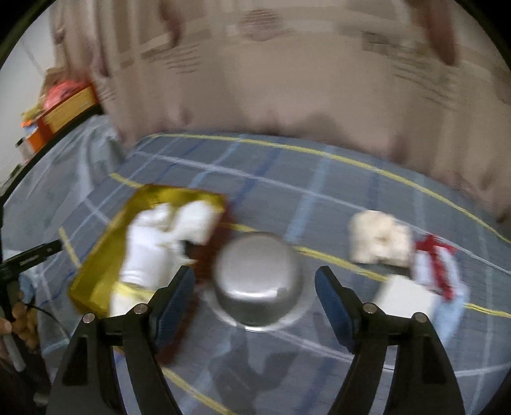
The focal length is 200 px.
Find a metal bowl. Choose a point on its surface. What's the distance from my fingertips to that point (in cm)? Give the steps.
Where the fingertips would meet: pixel (256, 270), depth: about 12.9 cm
Metal bowl: pixel (258, 280), depth: about 19.0 cm
Ahead = object depth - fingertip depth = 19.0 - 12.9 = 6.1 cm
Right of the fingertips: about 0.3 cm
Down from the fingertips: about 2.7 cm
Straight-line distance = sqrt(ahead^2 + right^2 + down^2) = sqrt(6.1^2 + 0.3^2 + 2.7^2) = 6.7 cm
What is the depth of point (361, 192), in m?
0.309
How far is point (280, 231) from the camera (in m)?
0.276
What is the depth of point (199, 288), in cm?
22.4
